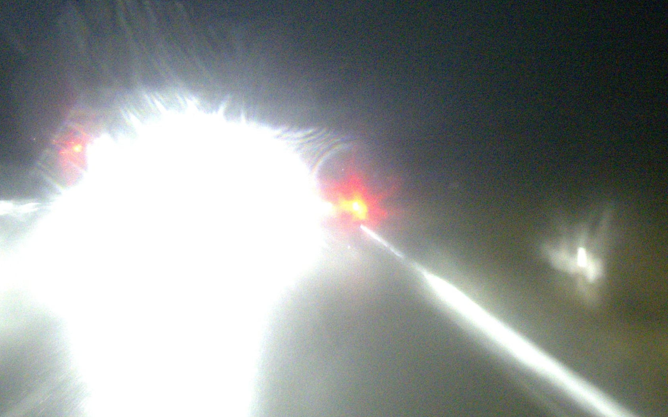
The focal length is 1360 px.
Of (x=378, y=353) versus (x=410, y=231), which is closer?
(x=378, y=353)

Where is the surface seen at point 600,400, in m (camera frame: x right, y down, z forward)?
(1.77, 1.27, 9.11)

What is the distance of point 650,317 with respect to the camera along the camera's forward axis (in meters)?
12.7

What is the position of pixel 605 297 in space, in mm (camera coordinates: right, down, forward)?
(2473, 810, 12462)

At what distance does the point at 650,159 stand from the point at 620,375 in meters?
14.8

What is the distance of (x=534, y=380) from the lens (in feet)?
34.0

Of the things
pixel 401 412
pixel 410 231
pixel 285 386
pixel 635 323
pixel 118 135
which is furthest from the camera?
pixel 118 135

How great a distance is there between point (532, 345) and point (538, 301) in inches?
83.1

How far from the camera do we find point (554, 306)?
12.8 m

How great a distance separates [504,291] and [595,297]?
3.14 meters

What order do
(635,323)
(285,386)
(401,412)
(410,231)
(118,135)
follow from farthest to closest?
(118,135)
(410,231)
(635,323)
(285,386)
(401,412)

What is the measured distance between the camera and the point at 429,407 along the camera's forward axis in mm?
9117

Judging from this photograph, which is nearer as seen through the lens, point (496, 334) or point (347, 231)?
point (496, 334)

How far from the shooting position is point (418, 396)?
30.5 feet

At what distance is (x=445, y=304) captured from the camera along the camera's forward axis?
653 inches

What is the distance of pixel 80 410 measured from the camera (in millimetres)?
8776

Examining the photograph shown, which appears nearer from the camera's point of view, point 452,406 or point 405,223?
point 452,406

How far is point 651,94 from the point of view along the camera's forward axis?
2384 cm

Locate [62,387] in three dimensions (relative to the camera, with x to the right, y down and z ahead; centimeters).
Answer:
(-197, 129, 987)

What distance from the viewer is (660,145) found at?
23.6 m

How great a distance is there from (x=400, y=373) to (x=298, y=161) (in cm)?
1683

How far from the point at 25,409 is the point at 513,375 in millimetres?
3730

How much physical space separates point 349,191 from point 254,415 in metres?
18.9
